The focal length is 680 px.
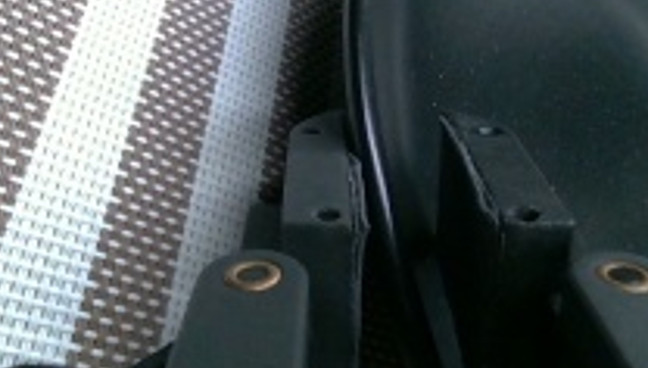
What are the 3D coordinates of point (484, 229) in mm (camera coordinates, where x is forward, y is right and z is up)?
(79, 19, -5)

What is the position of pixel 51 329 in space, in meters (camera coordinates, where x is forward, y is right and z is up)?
(0.083, -0.032, -0.017)

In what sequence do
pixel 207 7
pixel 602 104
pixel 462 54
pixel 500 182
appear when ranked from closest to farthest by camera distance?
1. pixel 500 182
2. pixel 207 7
3. pixel 462 54
4. pixel 602 104

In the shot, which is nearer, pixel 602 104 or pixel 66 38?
pixel 66 38

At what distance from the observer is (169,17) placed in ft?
0.348

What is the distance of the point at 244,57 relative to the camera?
0.114 meters

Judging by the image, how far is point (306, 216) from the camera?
0.075 metres

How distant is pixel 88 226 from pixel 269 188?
0.025 metres

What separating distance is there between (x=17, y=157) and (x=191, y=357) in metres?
0.041

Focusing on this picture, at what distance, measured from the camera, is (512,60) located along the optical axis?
0.559 feet

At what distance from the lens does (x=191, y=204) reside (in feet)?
0.326

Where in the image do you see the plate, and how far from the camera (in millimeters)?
(581,10), 195 millimeters

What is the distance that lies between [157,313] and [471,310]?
0.135 feet

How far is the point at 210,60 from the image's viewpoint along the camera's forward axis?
109mm

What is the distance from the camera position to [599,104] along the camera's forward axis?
18.9 cm

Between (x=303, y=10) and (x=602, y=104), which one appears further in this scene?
(x=602, y=104)

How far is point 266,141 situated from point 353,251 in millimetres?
36

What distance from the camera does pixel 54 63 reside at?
92 mm
